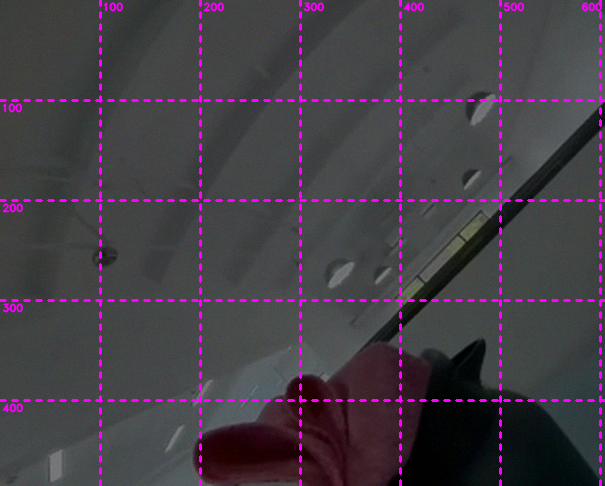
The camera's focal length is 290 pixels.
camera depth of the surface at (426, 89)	14.4 ft
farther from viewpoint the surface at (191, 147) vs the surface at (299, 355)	the surface at (299, 355)
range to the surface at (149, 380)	8.4 ft
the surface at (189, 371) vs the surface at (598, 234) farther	the surface at (189, 371)
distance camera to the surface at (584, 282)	1.1 ft
